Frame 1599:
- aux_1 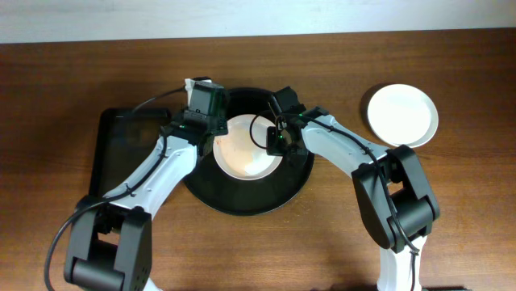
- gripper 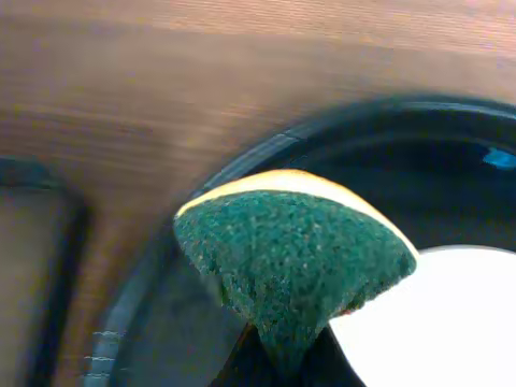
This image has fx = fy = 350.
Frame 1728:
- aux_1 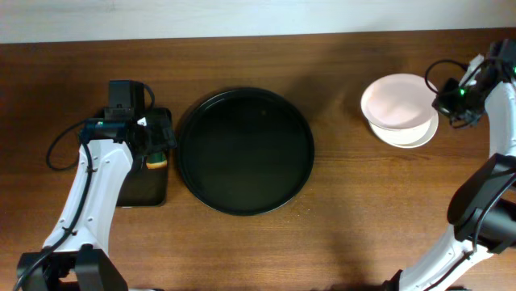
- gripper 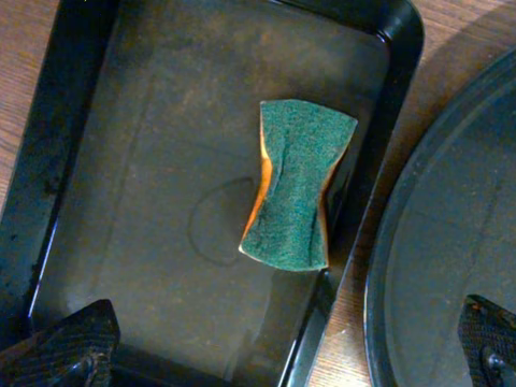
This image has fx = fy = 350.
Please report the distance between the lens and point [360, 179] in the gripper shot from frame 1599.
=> 20.5 centimeters
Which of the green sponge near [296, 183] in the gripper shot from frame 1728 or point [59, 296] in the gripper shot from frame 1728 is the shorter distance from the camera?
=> the green sponge near [296, 183] in the gripper shot from frame 1728
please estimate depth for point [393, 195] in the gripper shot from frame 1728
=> 20.1 centimeters
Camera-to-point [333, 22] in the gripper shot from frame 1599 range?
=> 24.2 centimeters
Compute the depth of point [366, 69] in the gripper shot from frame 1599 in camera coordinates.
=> 23.0 centimeters
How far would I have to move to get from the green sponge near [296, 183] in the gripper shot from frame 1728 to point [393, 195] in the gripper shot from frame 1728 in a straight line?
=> 6.0 centimeters
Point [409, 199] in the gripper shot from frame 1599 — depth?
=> 20.0 centimeters
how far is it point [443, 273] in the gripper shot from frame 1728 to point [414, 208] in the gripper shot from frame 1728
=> 4.6 centimeters
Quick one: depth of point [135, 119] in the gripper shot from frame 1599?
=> 23.3 centimeters
